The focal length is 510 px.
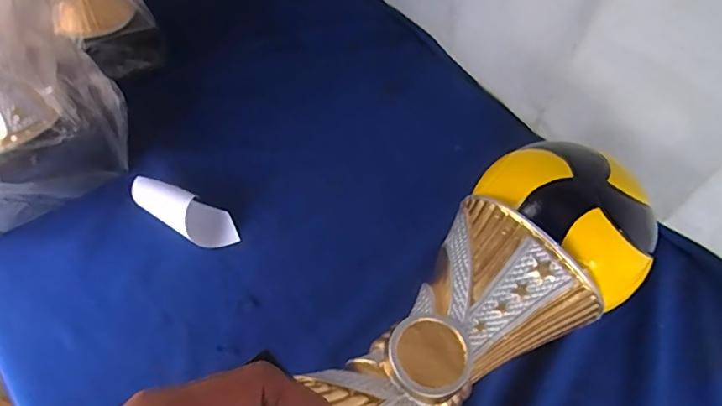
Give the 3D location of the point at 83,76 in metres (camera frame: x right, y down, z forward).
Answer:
(-0.324, -0.147, 0.596)

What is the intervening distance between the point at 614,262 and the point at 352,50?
530 mm

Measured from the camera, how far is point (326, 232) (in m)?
0.618

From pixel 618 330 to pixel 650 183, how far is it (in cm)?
19.5

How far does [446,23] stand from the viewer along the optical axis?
79.2 centimetres

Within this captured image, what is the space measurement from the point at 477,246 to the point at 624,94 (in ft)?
1.017

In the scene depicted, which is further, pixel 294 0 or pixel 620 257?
pixel 294 0

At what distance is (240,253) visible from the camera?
0.590 m

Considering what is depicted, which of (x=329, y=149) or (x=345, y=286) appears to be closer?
(x=345, y=286)

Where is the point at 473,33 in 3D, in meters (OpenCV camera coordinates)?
(0.167, -0.250, 0.753)

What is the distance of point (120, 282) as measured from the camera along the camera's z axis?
53.2cm

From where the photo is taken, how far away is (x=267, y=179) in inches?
25.99

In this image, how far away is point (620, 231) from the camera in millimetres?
476

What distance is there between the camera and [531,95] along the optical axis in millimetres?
712

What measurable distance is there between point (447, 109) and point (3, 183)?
0.564 m

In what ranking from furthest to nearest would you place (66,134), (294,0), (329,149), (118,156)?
(294,0) > (329,149) > (118,156) > (66,134)

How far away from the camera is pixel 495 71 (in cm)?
74.9

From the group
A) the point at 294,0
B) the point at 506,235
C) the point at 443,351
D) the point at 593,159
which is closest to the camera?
the point at 443,351

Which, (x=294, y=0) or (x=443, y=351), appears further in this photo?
(x=294, y=0)

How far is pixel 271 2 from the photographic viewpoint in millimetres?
846

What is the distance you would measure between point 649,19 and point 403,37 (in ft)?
1.333

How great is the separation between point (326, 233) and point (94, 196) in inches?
10.81

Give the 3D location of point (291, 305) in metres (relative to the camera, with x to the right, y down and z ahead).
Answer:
(-0.075, 0.111, 0.552)
